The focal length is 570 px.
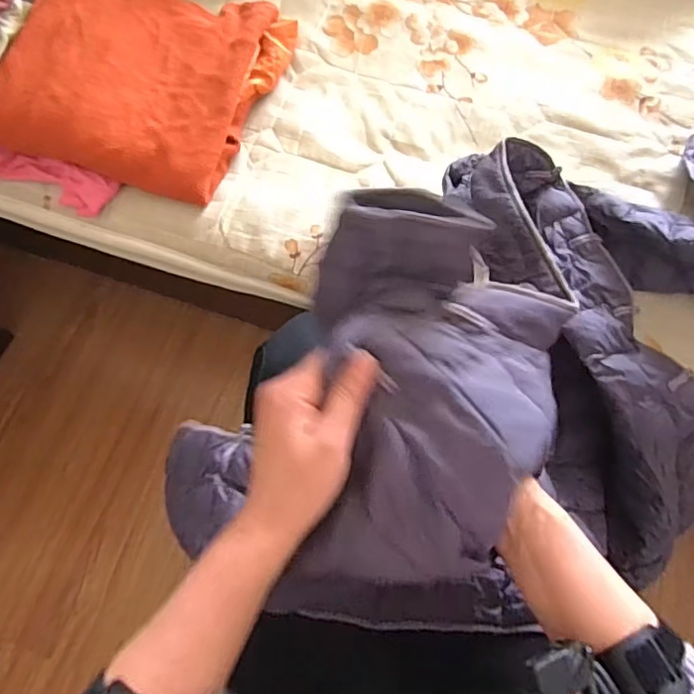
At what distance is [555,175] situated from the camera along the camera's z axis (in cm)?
57.1

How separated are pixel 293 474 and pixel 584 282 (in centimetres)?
35.7

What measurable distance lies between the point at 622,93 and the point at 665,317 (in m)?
0.299

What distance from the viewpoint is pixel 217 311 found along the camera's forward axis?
3.566 ft

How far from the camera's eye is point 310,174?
0.676 m

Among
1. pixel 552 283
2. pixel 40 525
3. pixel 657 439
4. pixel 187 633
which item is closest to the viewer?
pixel 187 633

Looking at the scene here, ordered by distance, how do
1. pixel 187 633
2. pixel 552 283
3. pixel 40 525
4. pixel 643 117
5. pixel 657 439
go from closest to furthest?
pixel 187 633
pixel 552 283
pixel 657 439
pixel 643 117
pixel 40 525

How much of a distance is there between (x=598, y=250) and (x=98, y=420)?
908 mm

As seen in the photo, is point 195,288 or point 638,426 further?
point 195,288

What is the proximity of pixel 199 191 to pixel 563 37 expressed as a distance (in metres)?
0.528

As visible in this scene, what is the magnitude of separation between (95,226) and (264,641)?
0.482 meters

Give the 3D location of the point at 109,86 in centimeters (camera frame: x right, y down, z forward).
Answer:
(-28.0, -31.1, 64.7)

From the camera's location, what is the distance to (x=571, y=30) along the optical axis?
701mm

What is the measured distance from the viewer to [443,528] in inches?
14.01

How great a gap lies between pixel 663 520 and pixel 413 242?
404mm

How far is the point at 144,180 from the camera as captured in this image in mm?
659

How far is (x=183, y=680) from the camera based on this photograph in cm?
34.5

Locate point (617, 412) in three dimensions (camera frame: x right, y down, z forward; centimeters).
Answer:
(25.0, 5.6, 52.6)

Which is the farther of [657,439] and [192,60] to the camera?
[192,60]

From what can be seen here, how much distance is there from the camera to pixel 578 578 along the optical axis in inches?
15.32

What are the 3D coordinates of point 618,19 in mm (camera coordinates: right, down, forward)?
(381, -459, 703)

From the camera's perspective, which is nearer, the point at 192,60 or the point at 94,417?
the point at 192,60

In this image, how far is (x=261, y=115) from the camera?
0.701 m
